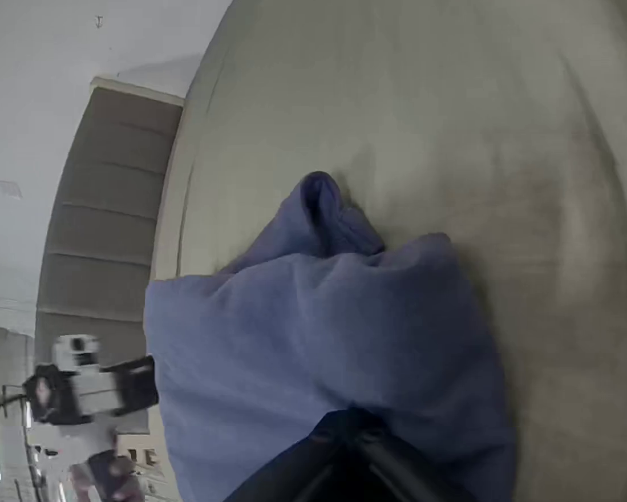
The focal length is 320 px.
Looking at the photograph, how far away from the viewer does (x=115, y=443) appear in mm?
265

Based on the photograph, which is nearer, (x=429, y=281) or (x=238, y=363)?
(x=429, y=281)

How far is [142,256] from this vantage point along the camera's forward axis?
89.5cm

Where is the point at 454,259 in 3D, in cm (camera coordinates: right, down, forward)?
(3.7, 0.2, 8.0)

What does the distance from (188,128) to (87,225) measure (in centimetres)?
46.1

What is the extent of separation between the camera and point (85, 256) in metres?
0.795

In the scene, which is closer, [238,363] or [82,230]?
[238,363]

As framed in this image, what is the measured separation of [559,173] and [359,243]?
0.070 meters

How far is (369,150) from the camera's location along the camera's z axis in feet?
0.396

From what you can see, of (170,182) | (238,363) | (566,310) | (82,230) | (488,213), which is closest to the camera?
(566,310)

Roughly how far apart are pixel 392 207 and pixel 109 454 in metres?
0.363

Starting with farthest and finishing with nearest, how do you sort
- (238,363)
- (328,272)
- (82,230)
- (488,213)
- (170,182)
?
(82,230), (170,182), (238,363), (328,272), (488,213)

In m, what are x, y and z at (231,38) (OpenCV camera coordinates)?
(-0.147, -0.366, 0.476)

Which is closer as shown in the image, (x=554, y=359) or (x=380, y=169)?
(x=554, y=359)

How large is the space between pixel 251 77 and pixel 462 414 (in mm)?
321

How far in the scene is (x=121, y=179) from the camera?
91.0 cm

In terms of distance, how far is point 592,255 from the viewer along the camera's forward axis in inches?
2.03

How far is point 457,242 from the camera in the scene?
0.270ft

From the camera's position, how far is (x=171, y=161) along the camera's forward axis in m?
0.887

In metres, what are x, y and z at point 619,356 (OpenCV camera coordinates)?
(0.061, 0.020, 0.042)

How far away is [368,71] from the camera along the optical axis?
0.130 metres

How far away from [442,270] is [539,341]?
31mm
